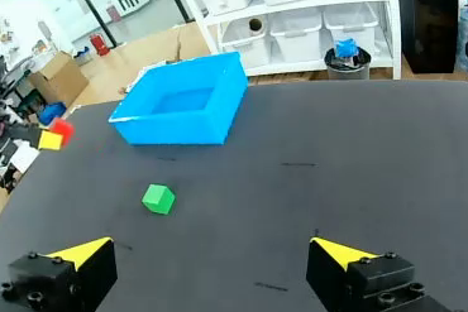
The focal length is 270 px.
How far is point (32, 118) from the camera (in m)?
3.254
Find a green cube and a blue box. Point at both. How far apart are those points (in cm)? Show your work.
Green cube: pixel (160, 196), depth ~ 35.4 cm
Blue box: pixel (184, 102), depth ~ 54.3 cm
Gap in the image plane ~ 16.0 cm
Depth gap = 54.3 - 35.4 = 18.9 cm
Straight-line distance = sqrt(gap in the image plane**2 + depth gap**2) = sqrt(16.0**2 + 18.9**2) = 24.8 cm
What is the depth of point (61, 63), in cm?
300.2
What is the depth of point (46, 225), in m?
0.455
